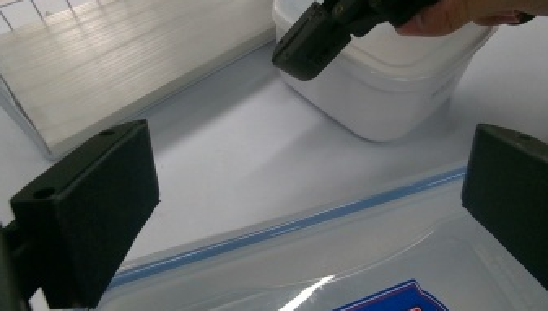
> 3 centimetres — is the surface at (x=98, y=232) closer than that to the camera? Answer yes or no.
no
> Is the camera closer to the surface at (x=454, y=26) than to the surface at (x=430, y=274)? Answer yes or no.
yes
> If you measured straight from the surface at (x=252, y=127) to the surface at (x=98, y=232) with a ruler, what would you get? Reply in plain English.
About 18.5 centimetres apart.
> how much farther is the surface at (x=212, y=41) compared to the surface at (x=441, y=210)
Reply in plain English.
The surface at (x=212, y=41) is 8.0 centimetres farther back.
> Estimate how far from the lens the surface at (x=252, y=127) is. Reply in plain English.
It's about 25.3 centimetres away.
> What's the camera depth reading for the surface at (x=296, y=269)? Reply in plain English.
Estimated at 19.1 centimetres.
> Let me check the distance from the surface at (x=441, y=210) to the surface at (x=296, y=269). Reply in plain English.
Just about 9.5 centimetres.
